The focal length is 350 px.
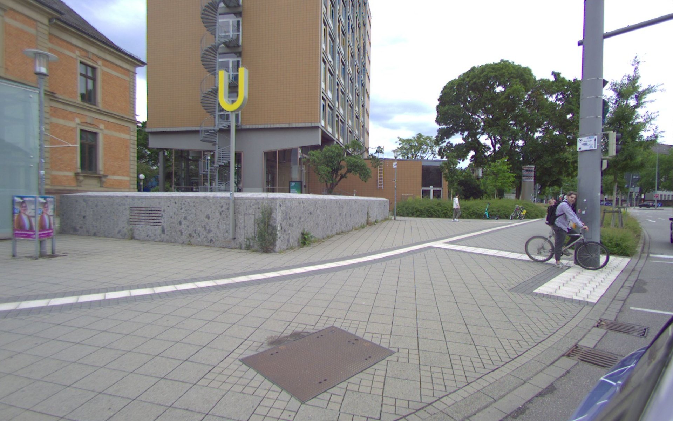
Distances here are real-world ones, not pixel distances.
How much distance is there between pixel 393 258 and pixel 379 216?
1104cm

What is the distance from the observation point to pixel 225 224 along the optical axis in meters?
9.08

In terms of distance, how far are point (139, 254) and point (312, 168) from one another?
22038 millimetres

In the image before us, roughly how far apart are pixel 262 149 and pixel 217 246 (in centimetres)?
2460

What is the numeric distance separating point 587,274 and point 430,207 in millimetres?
19716

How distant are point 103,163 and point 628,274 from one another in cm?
2717

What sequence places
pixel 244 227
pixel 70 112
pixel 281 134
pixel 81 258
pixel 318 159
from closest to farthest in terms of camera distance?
1. pixel 81 258
2. pixel 244 227
3. pixel 70 112
4. pixel 318 159
5. pixel 281 134

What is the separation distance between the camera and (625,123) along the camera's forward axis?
14265mm

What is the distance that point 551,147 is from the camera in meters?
41.7

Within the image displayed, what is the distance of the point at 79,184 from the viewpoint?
21498mm

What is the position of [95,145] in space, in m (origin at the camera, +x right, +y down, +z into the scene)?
(-15.56, -3.87, 22.85)

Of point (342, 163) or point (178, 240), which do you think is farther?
point (342, 163)

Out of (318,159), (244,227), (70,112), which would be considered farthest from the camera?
(318,159)

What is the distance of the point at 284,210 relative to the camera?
349 inches

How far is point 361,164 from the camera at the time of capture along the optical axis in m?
29.1

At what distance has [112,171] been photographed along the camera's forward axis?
2401 cm

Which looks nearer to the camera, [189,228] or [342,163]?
[189,228]

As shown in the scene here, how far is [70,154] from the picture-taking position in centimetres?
2096

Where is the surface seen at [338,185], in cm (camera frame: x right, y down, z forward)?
(62, -208, 3495)

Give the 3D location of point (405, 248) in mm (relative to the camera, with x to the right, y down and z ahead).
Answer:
(2035, 1113, 9661)

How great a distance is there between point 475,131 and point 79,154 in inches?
1833

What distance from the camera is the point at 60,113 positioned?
66.8 ft

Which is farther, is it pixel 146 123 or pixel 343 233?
pixel 146 123
